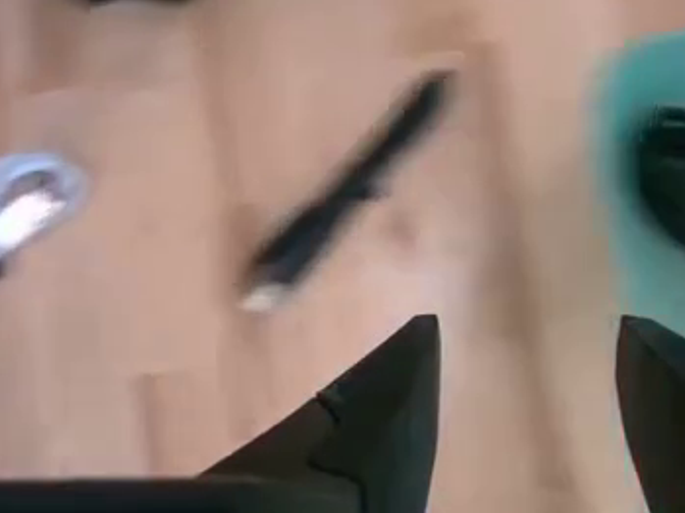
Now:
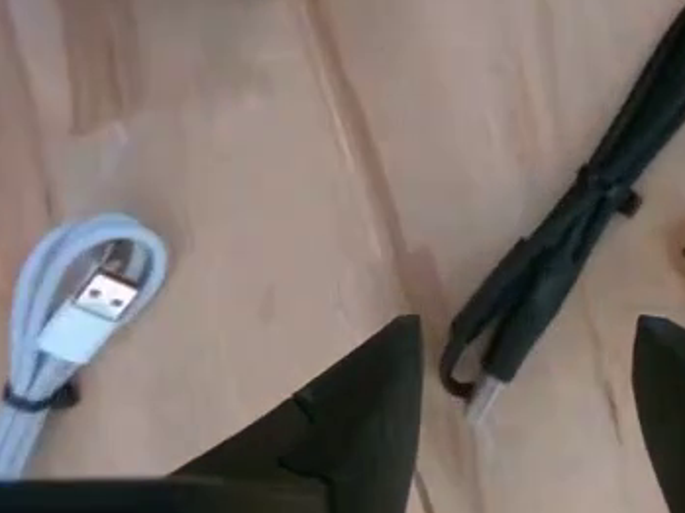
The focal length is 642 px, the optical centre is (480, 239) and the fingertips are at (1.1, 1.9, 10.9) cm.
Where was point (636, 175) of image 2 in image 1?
[384, 178]
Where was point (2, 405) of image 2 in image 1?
out of view
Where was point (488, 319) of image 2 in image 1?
[287, 251]
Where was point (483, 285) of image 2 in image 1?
[287, 231]
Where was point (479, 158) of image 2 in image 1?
[294, 153]
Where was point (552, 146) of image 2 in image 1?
[339, 153]
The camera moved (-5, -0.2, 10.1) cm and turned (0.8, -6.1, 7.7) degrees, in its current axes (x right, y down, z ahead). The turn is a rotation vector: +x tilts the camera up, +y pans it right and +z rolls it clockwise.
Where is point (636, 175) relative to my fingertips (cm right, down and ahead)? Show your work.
Same point in image 1: (384, 178)
Lens distortion: small
With the camera's turn undone = (384, 178) rotated by (-0.8, 6.1, -7.7) degrees = (446, 196)
Shift in x = 446 - 636 = -190 px
Pixels from centre = 446 - 480 = -34 px
Depth = (focal length * move right - pixels from centre * move ahead) / shift = (642 * (-5) - (-34) * 10.1) / (-190) = (-3210 - (-343.4)) / (-190) = -2866.6 / (-190) = 15.1 cm
Right of the camera = (x - centre x) * depth / focal length = (636 - 480) * 15.1 / 642 = 3.7 cm
Down from the camera = (y - centre y) * depth / focal length = (175 - 239) * 15.1 / 642 = -1.5 cm
Offset = (right, down, depth) - fingertips = (3.7, -1.5, 15.1) - (1.1, 1.9, 10.9) = (2.6, -3.4, 4.2) cm
Is that point where the fingertips would close? no
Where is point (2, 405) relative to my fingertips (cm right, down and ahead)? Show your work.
Same point in image 1: out of view, so can't triangulate
Depth ≈ 18.5 cm
Right of the camera ≈ -14.0 cm
Down from the camera ≈ 4.9 cm
Offset = (right, down, depth) - fingertips = (-14.0, 4.9, 18.5) - (1.1, 1.9, 10.9) = (-15.1, 3.0, 7.6) cm
Is that point where the fingertips would close? no
